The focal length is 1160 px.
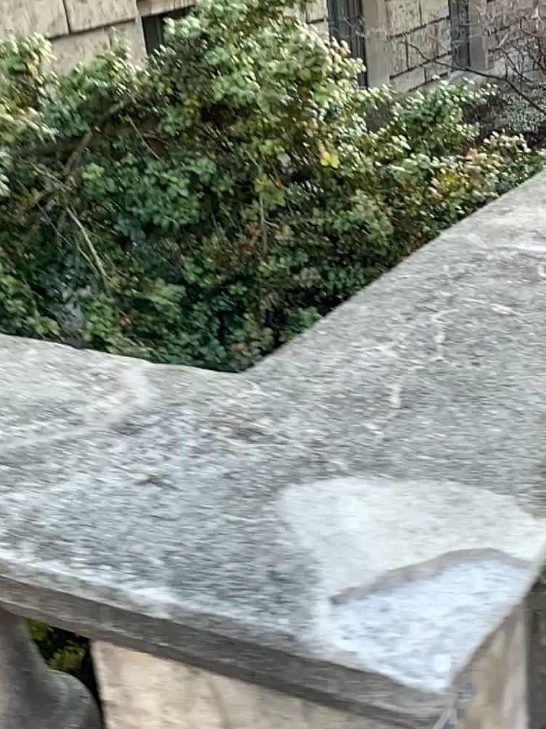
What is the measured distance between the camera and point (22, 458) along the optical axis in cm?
111

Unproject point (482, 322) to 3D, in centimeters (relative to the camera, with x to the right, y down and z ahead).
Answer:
(24, -5, 131)

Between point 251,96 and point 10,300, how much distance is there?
74cm

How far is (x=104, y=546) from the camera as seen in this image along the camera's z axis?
0.96 metres

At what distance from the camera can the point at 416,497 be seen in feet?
3.16

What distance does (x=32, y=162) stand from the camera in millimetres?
2803

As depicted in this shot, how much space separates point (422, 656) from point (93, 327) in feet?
6.70

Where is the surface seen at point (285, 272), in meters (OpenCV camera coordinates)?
(0.03, -0.23, 2.85)

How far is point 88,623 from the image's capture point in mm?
1057

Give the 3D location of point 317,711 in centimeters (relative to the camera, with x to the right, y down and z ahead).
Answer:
(4, 30, 102)

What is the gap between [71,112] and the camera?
285 centimetres

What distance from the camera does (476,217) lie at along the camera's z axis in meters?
1.72

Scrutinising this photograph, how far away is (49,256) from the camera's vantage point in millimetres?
2864

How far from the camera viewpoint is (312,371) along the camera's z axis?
122cm
